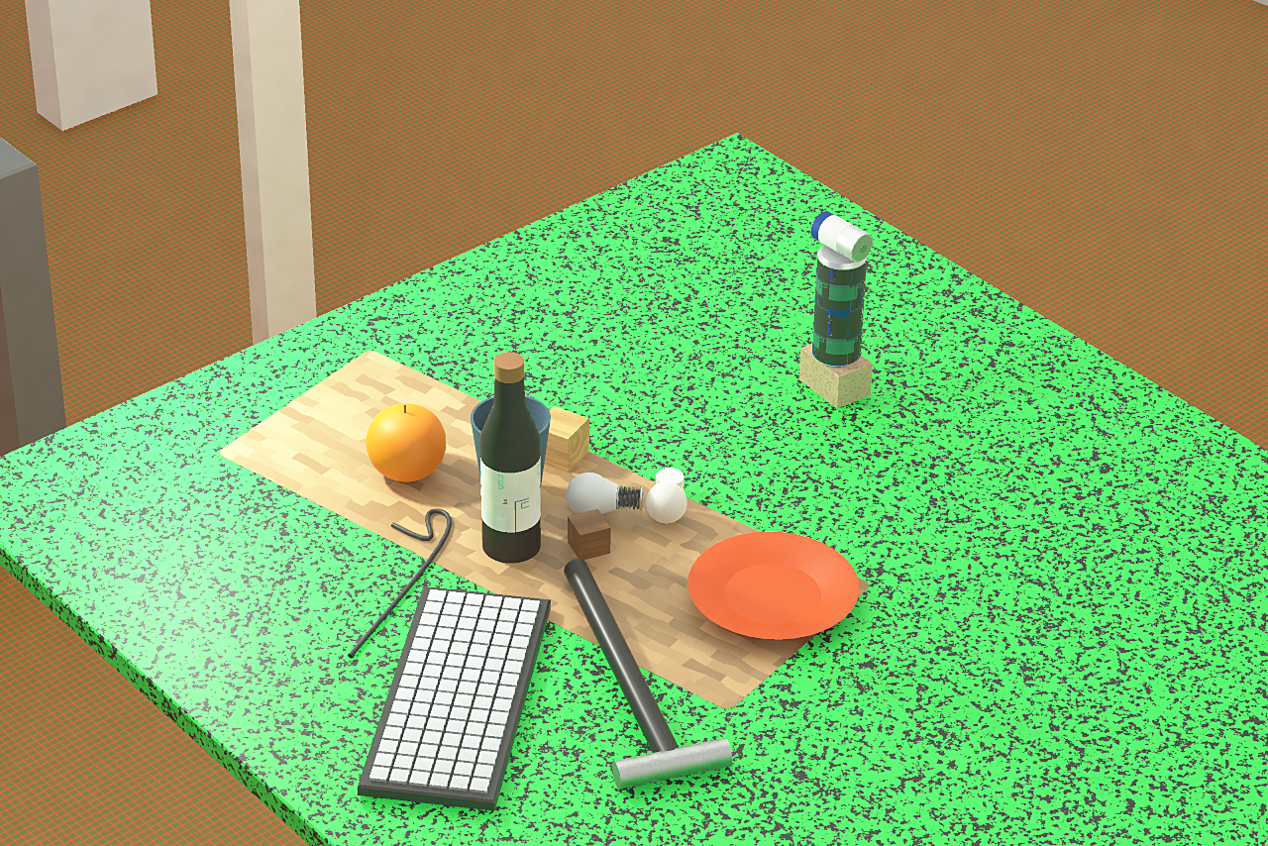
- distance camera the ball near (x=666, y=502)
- 11.0 feet.
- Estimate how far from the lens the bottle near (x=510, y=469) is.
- 10.7 feet.
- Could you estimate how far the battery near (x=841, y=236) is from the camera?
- 11.3 feet.
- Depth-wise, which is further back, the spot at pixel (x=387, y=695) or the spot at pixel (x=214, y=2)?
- The spot at pixel (x=214, y=2).
